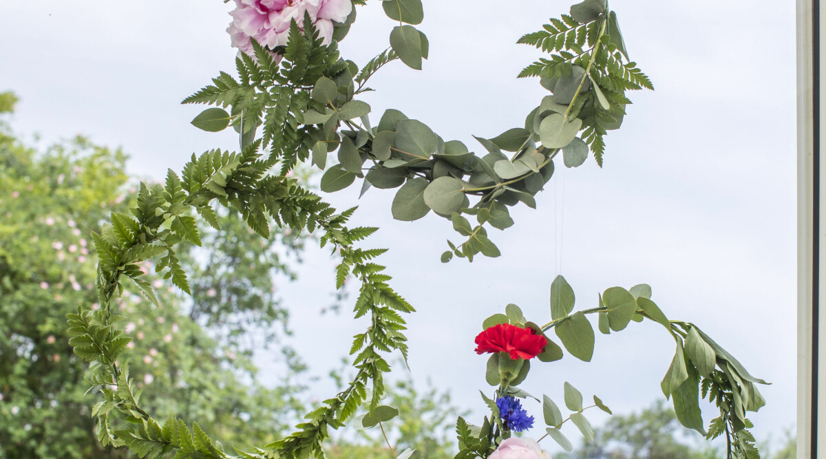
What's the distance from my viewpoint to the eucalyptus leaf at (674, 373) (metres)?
0.596
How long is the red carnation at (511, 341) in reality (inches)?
2.4
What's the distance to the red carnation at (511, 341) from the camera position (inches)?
24.0
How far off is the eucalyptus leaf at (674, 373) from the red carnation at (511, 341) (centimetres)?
13.8
